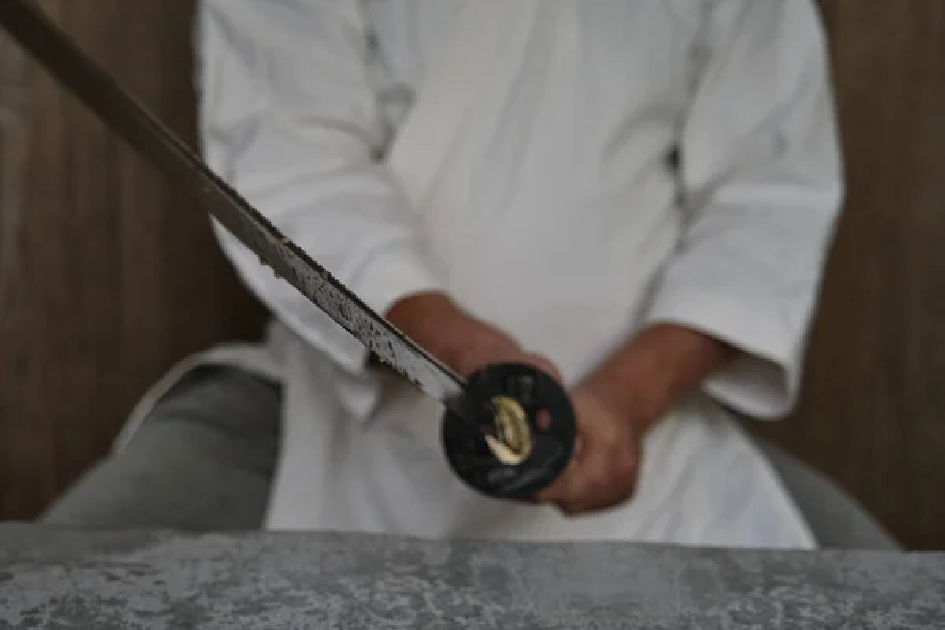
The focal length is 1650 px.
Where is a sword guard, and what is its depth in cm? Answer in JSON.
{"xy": [509, 432], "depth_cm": 93.3}
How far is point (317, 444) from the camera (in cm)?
132.9
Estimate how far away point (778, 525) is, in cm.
127.9
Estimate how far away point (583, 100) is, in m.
1.333
